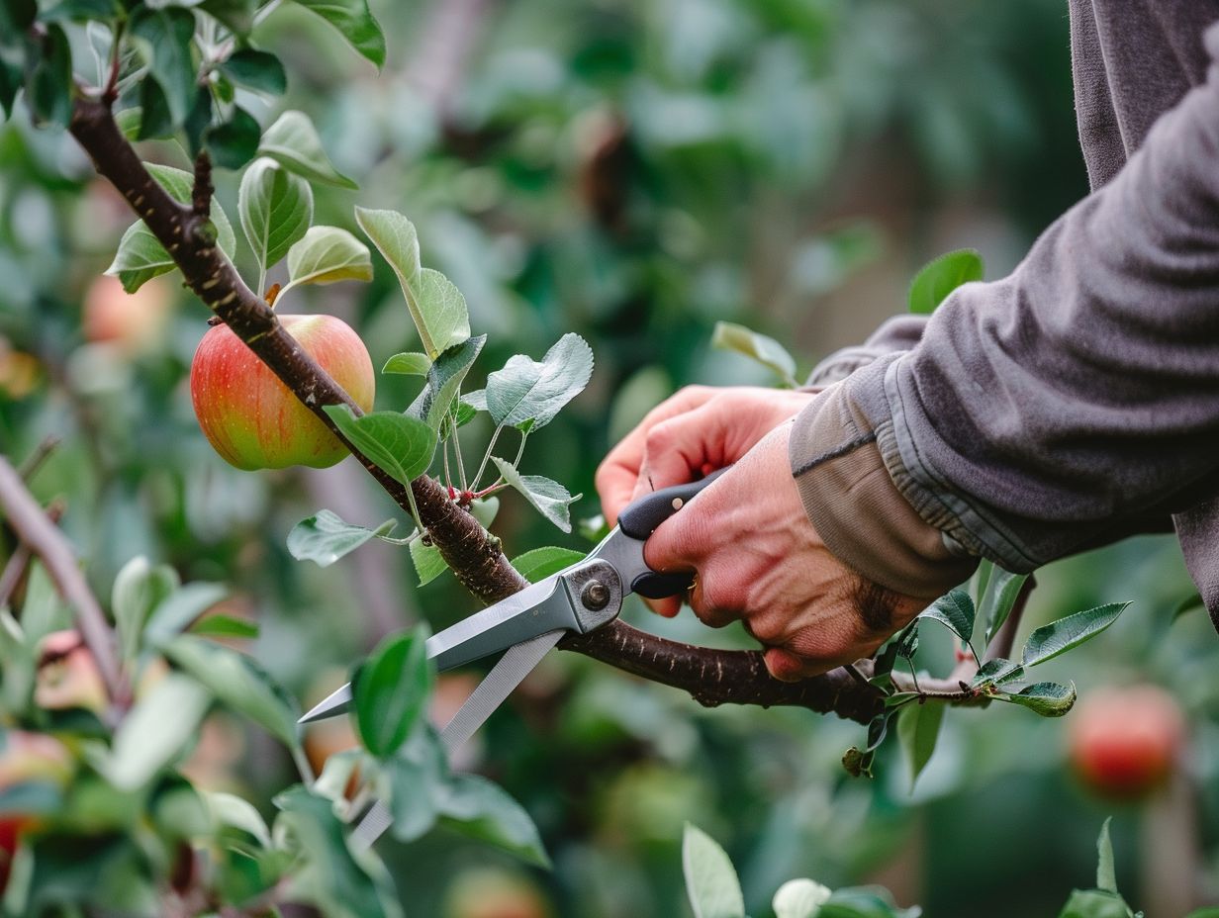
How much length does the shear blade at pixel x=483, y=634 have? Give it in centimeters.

It comes to about 11.5 centimeters.

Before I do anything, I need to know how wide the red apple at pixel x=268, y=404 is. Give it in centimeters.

About 7.1 centimeters, judging by the image.

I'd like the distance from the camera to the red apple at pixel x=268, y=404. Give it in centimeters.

Looks like 74.2 centimeters.

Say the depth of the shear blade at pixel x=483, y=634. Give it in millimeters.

Roughly 748 millimeters from the viewpoint.

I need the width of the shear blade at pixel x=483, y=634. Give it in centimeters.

My estimate is 1.7 centimeters.

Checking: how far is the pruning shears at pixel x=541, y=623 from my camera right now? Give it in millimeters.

749 millimeters from the camera.

